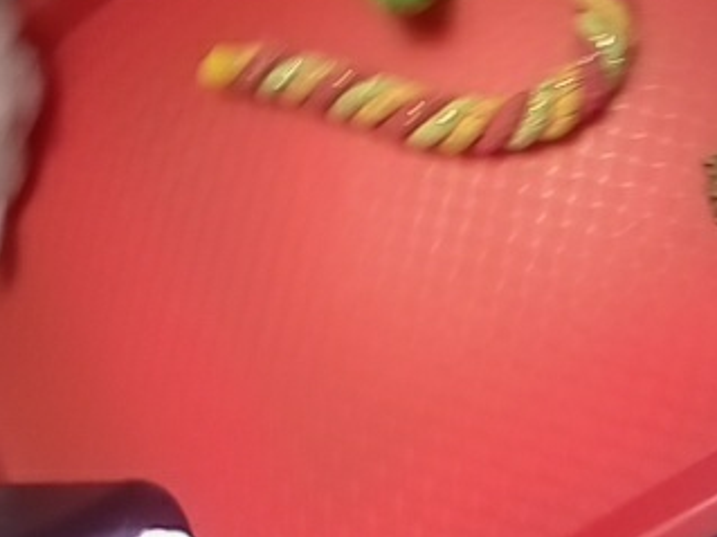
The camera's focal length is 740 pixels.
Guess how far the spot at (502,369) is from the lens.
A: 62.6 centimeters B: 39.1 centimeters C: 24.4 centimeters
C: 24.4 centimeters
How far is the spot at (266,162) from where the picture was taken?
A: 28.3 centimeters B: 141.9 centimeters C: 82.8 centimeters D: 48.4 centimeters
A: 28.3 centimeters
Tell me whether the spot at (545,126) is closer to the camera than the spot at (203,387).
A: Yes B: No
A: Yes
